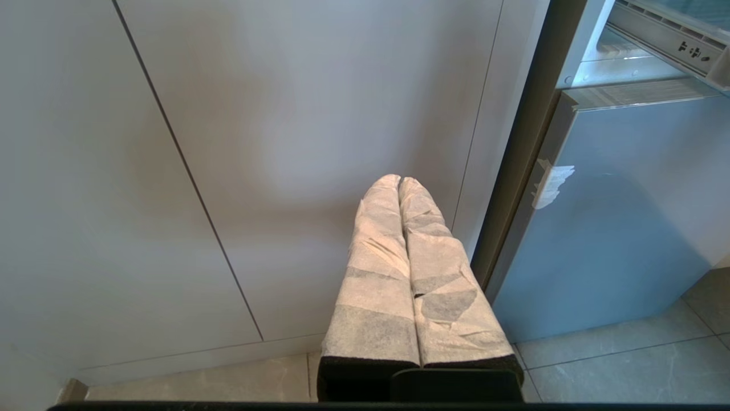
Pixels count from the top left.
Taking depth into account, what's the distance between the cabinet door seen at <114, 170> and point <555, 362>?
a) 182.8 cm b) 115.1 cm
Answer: b) 115.1 cm
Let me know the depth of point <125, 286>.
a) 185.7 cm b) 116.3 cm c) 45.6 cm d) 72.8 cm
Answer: d) 72.8 cm
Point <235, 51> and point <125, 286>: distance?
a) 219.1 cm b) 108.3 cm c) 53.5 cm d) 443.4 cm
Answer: c) 53.5 cm
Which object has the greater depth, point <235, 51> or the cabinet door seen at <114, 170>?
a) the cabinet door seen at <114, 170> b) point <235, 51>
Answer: a) the cabinet door seen at <114, 170>
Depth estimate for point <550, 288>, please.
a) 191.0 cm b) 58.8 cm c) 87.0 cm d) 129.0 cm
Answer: c) 87.0 cm
